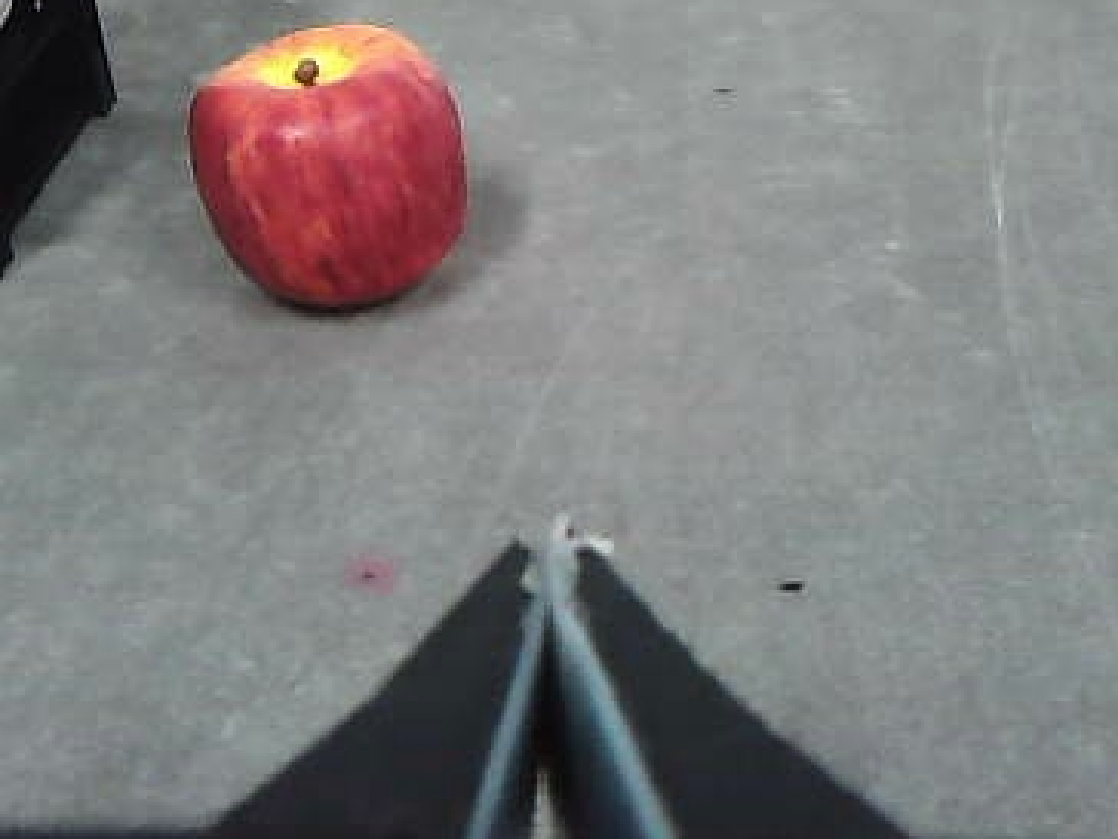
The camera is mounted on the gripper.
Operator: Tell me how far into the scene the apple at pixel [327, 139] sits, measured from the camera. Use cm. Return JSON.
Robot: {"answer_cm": 34.3}
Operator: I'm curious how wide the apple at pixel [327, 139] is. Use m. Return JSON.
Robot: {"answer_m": 0.068}
